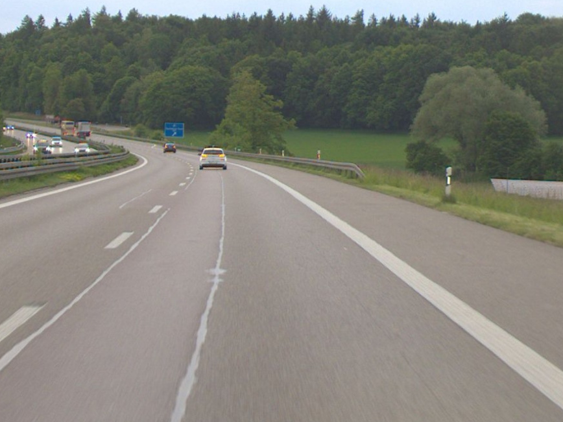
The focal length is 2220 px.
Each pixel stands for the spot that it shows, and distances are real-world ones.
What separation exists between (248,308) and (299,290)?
2.51 m

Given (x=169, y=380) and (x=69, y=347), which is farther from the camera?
(x=69, y=347)

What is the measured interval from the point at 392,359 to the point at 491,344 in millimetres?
1426

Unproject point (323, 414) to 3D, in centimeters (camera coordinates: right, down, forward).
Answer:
(23, 113, 1244)

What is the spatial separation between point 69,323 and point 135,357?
3041 millimetres

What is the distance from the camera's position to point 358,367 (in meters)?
15.1

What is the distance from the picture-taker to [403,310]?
803 inches

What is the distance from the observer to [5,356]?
15.8 m

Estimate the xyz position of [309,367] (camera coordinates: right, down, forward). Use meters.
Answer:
(0.19, 1.05, 15.13)

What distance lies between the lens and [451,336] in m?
17.5

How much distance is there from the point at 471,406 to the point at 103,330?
558 cm

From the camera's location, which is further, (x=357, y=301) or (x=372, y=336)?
(x=357, y=301)

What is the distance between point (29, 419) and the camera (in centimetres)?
1225

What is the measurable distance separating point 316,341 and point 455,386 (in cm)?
312

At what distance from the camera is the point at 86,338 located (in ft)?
56.3

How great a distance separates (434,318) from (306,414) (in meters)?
7.07

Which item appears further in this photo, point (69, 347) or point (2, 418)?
point (69, 347)

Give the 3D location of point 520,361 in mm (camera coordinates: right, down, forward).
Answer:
(1686, 1053, 15701)

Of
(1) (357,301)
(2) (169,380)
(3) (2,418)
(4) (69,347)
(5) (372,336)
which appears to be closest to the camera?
(3) (2,418)

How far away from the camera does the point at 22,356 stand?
626 inches

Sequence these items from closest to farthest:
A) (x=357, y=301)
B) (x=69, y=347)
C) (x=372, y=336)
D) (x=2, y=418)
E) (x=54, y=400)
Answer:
(x=2, y=418)
(x=54, y=400)
(x=69, y=347)
(x=372, y=336)
(x=357, y=301)

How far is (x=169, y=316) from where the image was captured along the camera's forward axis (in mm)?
19628

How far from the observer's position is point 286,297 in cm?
2185
